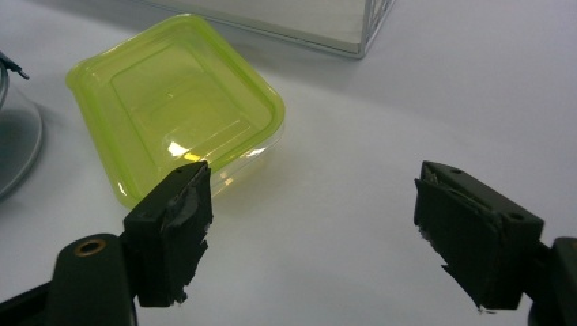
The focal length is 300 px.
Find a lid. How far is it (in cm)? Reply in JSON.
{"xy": [178, 105], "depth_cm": 20.1}
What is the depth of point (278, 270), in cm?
18.3
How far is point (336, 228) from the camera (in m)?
0.19
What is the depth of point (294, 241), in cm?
19.1
